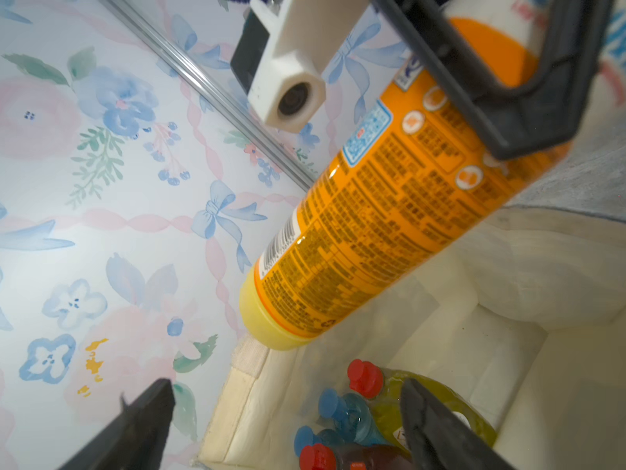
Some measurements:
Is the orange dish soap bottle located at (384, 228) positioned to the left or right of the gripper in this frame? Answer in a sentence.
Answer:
With respect to the fingers, the orange dish soap bottle located at (384, 228) is located on the right.
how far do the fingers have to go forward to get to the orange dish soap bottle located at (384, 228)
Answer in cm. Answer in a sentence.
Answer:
The fingertips would come level with the orange dish soap bottle located at (384, 228) after a forward move of 2.1 cm.
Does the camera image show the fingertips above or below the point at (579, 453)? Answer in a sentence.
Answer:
In the camera image, the fingertips are above the point at (579, 453).
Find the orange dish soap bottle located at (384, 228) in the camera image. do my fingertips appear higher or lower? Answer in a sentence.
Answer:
The fingertips are lower in the camera image.
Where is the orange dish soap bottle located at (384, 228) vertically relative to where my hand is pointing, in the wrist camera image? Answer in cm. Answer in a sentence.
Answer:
In the end effector frame, the vertical misalignment between the approach axis and the orange dish soap bottle located at (384, 228) is 5.0 cm up.
